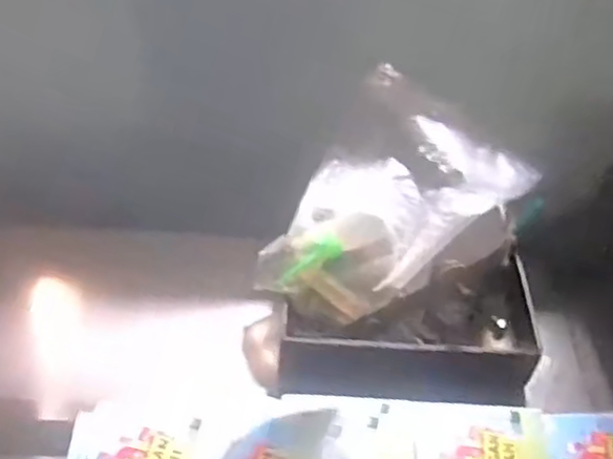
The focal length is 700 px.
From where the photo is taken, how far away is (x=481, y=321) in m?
0.66

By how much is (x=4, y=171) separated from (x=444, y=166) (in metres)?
0.50

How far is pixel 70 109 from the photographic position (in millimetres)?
778

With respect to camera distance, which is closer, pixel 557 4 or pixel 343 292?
pixel 343 292

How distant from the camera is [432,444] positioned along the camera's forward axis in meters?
0.56

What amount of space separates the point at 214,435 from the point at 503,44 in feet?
1.66

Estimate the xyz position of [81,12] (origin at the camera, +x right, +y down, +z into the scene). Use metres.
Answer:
(-0.232, -0.224, 0.729)

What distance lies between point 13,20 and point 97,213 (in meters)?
0.22

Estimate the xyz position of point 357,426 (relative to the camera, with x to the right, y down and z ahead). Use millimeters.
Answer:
(41, 157, 561)

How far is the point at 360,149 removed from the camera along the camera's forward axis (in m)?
0.68

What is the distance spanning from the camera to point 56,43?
750mm

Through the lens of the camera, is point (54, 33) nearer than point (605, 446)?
No

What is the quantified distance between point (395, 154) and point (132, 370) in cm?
31.0

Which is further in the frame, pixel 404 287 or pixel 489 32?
pixel 489 32

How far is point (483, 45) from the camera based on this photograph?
2.494 feet

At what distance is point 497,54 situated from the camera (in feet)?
2.52

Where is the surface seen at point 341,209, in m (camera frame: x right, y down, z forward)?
(0.032, -0.018, 0.637)

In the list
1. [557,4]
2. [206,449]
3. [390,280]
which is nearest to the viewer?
[206,449]

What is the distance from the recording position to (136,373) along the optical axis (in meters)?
0.61

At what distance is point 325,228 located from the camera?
25.04 inches

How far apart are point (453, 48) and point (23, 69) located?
0.47 metres

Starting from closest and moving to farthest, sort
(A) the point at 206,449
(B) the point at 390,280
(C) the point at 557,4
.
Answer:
(A) the point at 206,449
(B) the point at 390,280
(C) the point at 557,4

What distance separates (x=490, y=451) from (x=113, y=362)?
32.7cm
